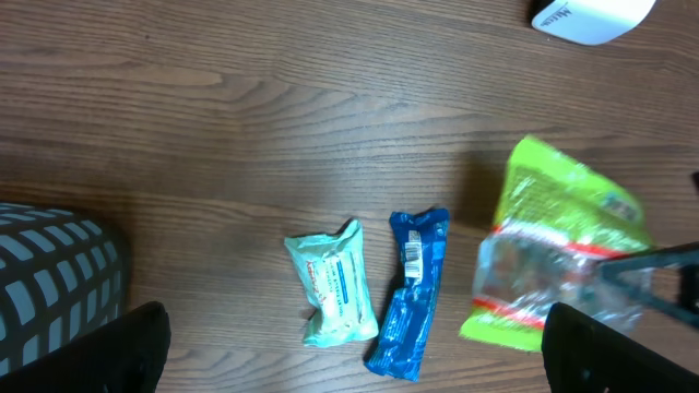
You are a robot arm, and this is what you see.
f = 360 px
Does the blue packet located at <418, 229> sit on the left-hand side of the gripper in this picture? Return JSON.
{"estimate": false}
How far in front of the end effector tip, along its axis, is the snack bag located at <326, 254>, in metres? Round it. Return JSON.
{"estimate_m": 0.21}
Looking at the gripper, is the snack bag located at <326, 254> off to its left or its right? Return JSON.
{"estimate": "left"}
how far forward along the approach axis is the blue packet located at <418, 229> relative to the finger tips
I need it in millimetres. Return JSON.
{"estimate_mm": 242}
